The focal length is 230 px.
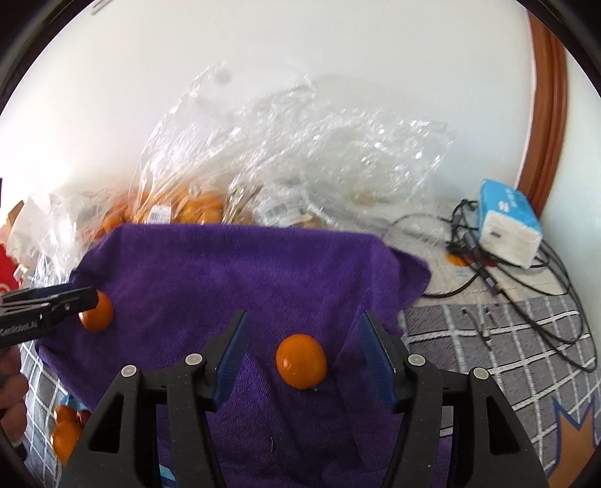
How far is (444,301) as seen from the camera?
179 millimetres

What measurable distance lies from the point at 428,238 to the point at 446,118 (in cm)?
20.2

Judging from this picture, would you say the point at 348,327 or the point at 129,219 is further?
the point at 129,219

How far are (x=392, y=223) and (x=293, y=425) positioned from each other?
229mm

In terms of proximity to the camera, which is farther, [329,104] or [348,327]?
[329,104]

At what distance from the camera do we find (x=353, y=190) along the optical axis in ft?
0.886

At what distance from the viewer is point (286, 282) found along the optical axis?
0.671ft

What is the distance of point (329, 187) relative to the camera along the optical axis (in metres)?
0.255

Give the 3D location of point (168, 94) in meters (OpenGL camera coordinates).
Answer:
(-0.211, 0.251, -0.246)

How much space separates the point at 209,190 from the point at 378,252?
9.14 inches

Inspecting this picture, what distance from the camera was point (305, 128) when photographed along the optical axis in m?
0.250

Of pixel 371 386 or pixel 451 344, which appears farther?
pixel 451 344

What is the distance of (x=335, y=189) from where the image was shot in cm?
25.7

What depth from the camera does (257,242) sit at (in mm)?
218

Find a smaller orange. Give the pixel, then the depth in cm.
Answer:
[301, 361], 12.6 cm

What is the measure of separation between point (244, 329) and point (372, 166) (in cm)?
23.1

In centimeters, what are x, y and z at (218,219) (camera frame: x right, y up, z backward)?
(-10.8, 4.5, -27.2)

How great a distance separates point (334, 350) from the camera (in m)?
0.154
